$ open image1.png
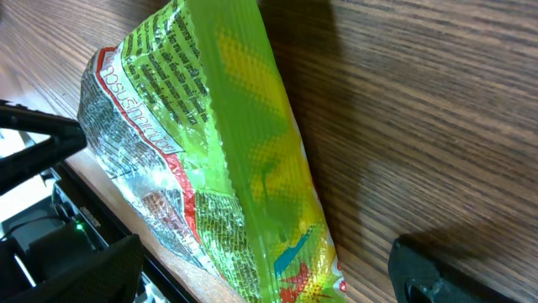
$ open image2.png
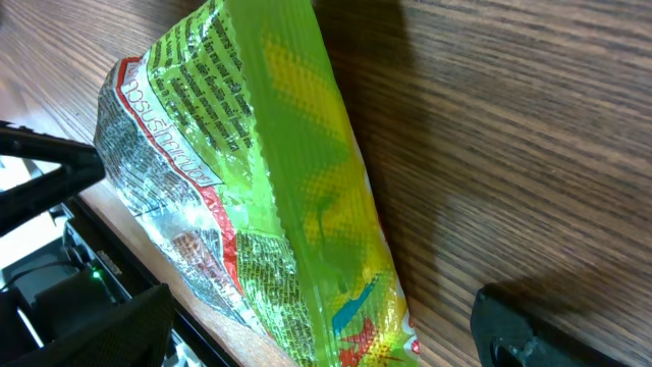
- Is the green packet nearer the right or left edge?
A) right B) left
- B) left
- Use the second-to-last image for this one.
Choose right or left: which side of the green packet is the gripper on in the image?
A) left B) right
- B) right
